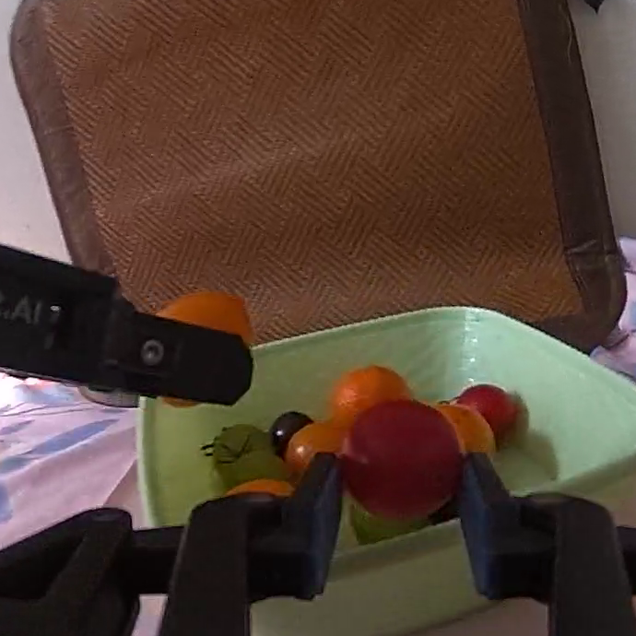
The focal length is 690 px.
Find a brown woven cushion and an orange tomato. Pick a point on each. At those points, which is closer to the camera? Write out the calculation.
Brown woven cushion: at (312, 91), depth ≈ 42.9 cm
Orange tomato: at (379, 378), depth ≈ 30.6 cm
Depths: 30.6 < 42.9
Answer: orange tomato
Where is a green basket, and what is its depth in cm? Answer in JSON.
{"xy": [594, 429], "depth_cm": 25.3}
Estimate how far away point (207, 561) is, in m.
0.077
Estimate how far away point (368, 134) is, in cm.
43.2
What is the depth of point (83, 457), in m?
0.337
